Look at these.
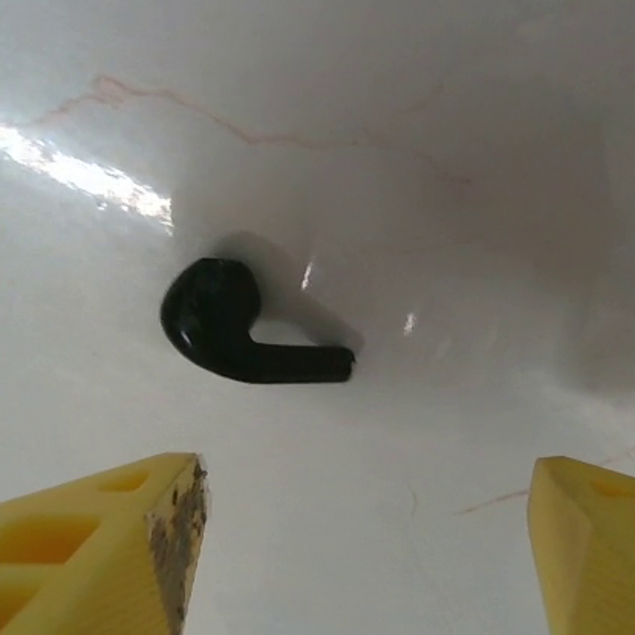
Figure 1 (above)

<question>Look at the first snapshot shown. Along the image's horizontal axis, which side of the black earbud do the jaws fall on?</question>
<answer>right</answer>
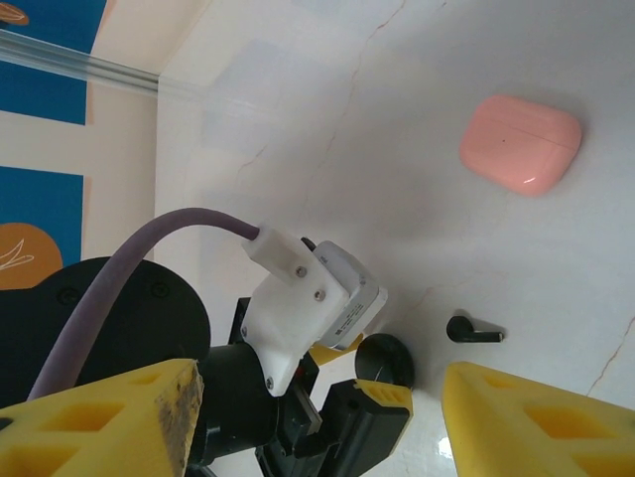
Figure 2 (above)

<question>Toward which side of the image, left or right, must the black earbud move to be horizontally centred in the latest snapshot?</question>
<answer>left</answer>
